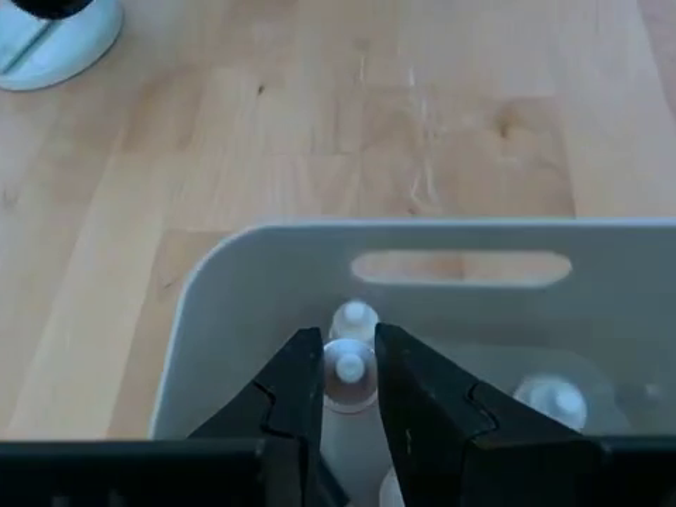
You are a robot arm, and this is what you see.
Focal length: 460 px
Which is more close to camera, the spot at (402, 157) or the spot at (631, 335)? Answer: spot at (631, 335)
Which is more close to camera, the spot at (133, 42) or the spot at (583, 172)? Answer: spot at (583, 172)
Which is more close to camera, the spot at (387, 92) or the spot at (533, 204)? Answer: spot at (533, 204)
is the spot at (538, 52) further away than 30 cm from cam
Return a boolean. Answer: False
How much is the distance from the spot at (538, 52) to the spot at (402, 157)? Give it in centimetres. Number only. Answer: 10.1
Roughly how far is the spot at (387, 92) from the spot at (583, 172) in the actual scene? Give it in centimetres. Number only. Answer: 10.5
